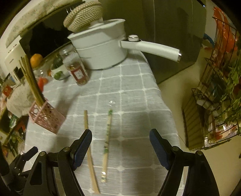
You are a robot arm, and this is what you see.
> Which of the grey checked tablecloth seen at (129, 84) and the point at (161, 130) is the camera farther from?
The grey checked tablecloth seen at (129, 84)
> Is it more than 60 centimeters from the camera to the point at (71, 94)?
No
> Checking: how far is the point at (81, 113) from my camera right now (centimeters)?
26.1 centimeters
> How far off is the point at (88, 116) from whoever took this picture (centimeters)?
25.2 centimeters
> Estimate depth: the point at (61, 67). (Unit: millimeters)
314 millimeters
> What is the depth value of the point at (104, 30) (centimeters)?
20.8 centimeters
